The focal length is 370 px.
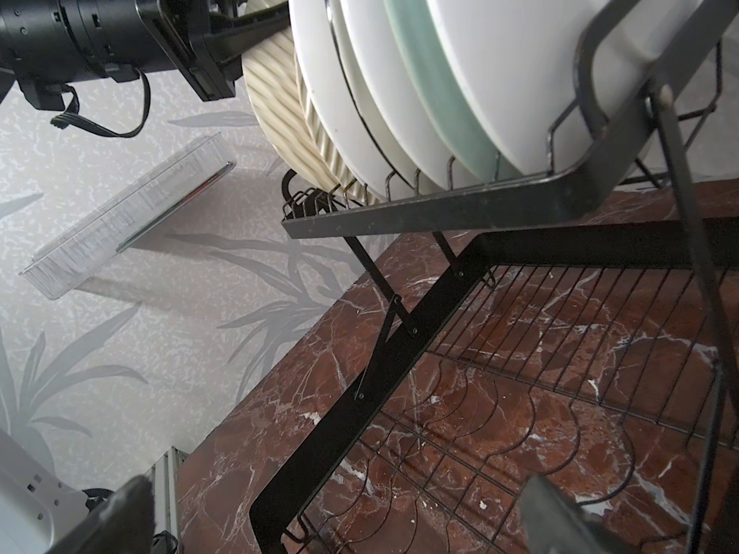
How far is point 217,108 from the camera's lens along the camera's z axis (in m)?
0.697

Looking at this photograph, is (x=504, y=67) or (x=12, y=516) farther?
(x=12, y=516)

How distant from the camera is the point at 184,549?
47.1cm

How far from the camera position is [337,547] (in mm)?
354

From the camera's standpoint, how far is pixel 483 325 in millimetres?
470

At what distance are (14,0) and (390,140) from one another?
0.250m

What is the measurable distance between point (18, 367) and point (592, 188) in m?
0.832

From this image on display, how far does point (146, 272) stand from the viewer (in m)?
0.661

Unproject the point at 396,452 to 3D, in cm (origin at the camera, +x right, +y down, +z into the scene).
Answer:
(2.7, 17.7, 40.0)

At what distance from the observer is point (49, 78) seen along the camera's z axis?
0.759ft

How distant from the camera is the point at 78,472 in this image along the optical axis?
0.637m

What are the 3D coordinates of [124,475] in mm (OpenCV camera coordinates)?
(-484, 365, 677)

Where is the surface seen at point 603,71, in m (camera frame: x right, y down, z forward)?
(0.078, -0.065, 0.134)

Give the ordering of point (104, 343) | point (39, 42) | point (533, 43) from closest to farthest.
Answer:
point (533, 43) → point (39, 42) → point (104, 343)

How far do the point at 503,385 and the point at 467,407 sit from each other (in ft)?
0.136

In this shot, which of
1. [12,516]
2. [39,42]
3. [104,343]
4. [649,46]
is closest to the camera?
[649,46]

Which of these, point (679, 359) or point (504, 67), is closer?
point (504, 67)

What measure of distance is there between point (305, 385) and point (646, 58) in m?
0.555

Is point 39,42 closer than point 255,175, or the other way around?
point 39,42

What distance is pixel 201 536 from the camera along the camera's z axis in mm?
472

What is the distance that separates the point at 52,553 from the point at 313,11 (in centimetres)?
19.3

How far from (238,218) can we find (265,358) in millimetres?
289

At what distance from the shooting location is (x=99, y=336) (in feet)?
2.076
